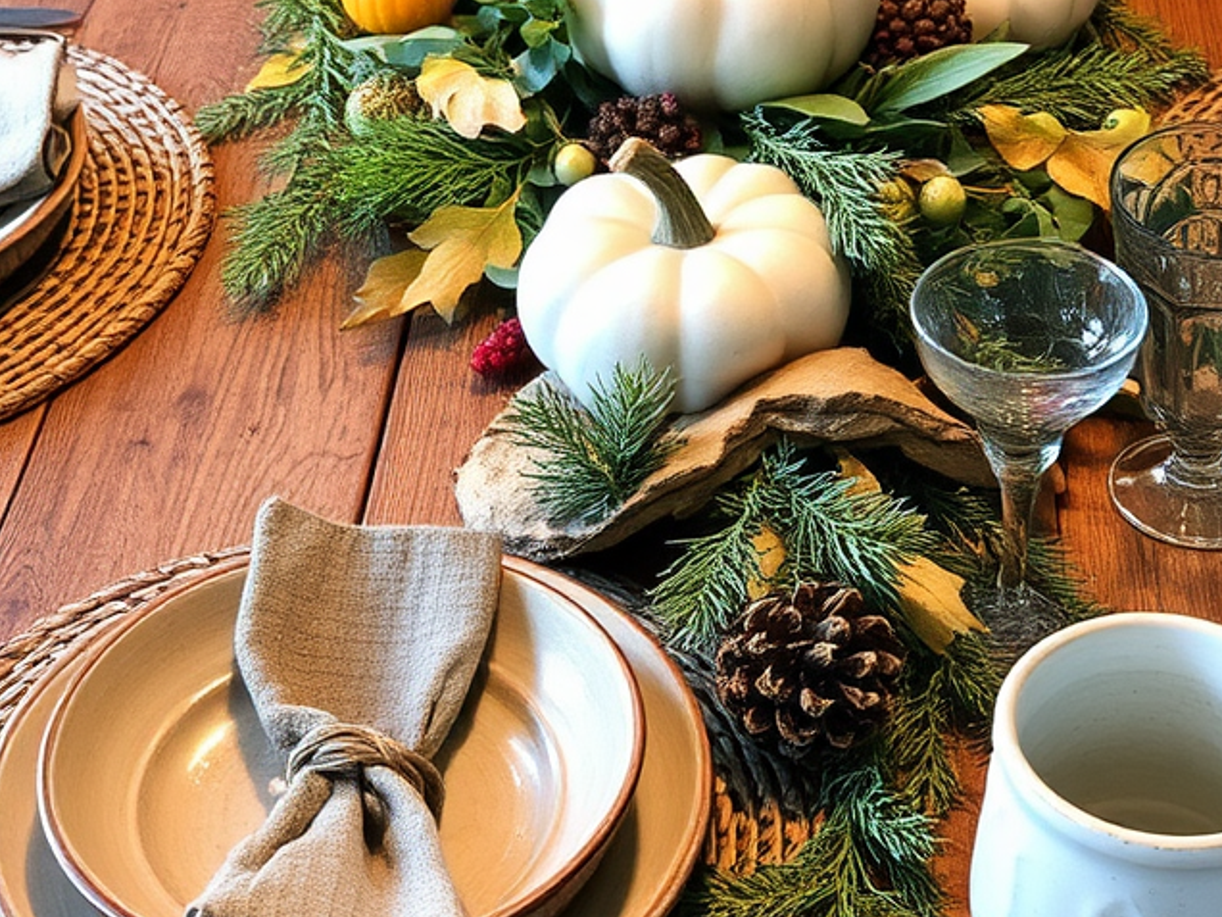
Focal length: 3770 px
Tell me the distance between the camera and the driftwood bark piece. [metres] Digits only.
1.49

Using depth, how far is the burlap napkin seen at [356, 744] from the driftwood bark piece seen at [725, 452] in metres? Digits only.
0.22

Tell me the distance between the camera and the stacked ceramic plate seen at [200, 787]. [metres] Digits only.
1.37

